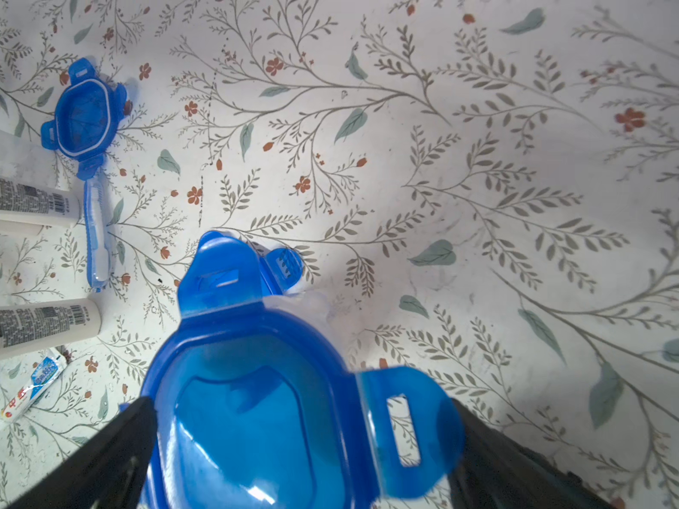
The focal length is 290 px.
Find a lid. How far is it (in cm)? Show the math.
Position in the image: (276, 438)
Opposite edges: (147, 373), (422, 373)
Apparent size = 422 - 147 = 275 px
Real size ~ 9.3 cm
Depth = focal length * real size / apparent size = 290 * 9.3 / 275 = 9.8 cm
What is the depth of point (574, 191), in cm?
19.4
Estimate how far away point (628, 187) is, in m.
0.19
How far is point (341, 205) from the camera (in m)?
0.24
